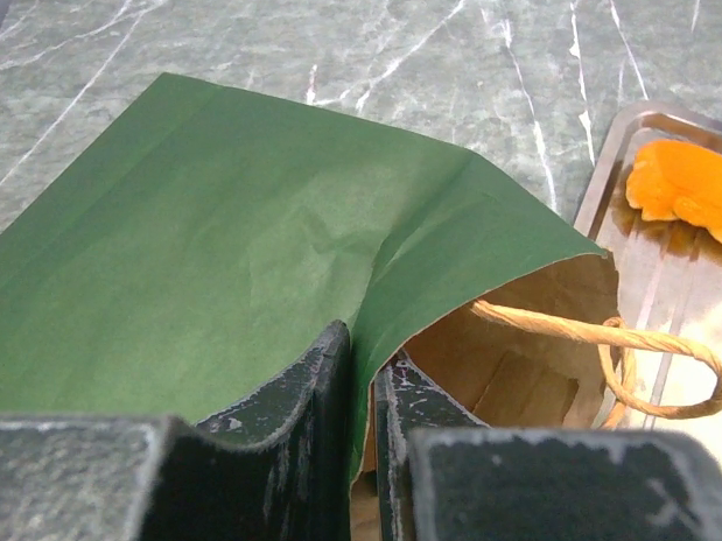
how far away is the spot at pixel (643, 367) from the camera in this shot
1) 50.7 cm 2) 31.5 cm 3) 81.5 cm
2
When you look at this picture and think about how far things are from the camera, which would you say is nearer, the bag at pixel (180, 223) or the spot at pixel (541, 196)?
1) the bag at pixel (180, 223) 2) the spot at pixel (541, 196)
1
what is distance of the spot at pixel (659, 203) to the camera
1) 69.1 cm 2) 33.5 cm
2
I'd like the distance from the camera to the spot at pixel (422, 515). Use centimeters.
3.1 cm.
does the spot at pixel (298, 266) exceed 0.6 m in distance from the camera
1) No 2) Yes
1
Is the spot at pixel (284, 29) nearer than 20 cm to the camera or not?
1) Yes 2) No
2
